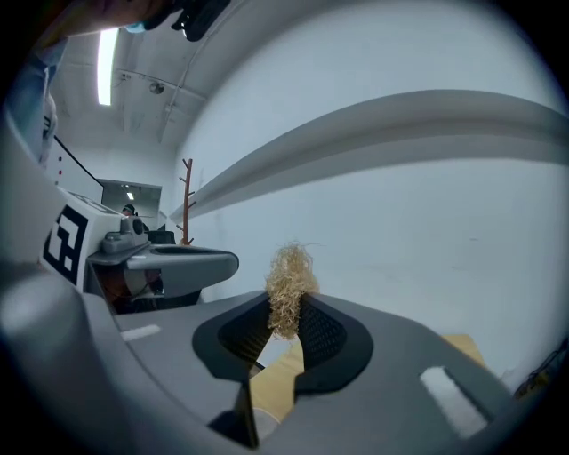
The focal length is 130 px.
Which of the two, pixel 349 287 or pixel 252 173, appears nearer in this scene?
pixel 349 287

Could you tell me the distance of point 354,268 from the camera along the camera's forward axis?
0.436 m

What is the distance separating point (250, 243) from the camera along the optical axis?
0.774 metres

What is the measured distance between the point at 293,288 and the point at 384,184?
0.465 metres

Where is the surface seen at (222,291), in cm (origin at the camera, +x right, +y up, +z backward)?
(-53.3, -57.3, -101.3)

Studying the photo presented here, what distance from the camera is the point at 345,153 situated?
453 millimetres

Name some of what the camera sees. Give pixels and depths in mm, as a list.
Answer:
- coat stand (187, 205): 881 mm

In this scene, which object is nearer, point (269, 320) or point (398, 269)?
point (269, 320)

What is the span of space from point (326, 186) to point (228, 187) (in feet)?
2.442

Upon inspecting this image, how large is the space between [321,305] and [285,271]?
0.113 ft

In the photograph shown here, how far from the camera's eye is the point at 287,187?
61.7cm

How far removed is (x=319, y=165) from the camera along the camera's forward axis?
0.519 m

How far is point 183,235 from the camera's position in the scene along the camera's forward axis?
85.2 centimetres

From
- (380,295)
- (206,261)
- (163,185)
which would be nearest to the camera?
(206,261)

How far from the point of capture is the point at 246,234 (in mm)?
798

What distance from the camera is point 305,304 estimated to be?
8.8 centimetres

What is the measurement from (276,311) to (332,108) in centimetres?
51.3

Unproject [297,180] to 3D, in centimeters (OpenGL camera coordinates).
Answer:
(5.4, 19.7, -58.4)
